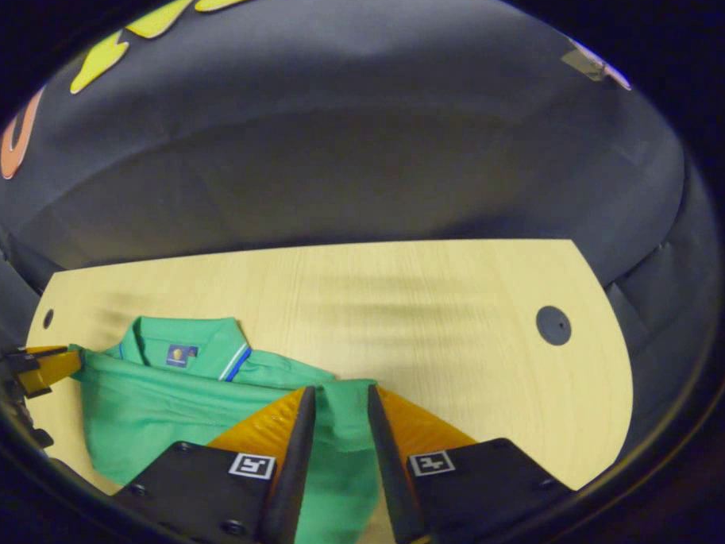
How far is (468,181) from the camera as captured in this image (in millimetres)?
247

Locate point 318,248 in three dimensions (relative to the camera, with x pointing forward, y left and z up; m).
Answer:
(0.309, 0.053, 0.034)

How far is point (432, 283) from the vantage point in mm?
271

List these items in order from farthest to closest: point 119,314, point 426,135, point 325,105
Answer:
point 119,314, point 426,135, point 325,105

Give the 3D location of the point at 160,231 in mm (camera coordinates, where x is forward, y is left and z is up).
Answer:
(254, 264, 65)

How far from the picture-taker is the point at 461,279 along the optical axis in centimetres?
27.6

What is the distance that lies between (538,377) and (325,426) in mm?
209

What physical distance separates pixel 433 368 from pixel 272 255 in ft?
0.76

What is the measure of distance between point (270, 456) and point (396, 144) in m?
0.26

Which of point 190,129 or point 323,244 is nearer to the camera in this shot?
point 190,129

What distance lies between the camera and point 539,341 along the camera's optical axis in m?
0.22

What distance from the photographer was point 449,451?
0.06m

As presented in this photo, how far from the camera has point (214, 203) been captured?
0.782 feet

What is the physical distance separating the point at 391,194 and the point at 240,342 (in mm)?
227

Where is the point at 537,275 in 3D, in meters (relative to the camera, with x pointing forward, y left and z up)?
(0.280, -0.233, -0.003)

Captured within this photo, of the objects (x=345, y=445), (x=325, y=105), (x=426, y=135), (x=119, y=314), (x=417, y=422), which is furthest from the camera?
(x=119, y=314)

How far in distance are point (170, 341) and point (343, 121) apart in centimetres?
29.9

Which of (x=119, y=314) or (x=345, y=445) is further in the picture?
(x=119, y=314)

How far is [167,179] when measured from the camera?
196mm

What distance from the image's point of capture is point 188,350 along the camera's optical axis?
0.20 metres

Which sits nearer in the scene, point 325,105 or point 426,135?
point 325,105

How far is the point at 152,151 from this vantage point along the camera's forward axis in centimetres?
16.1

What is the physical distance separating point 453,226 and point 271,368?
277 millimetres
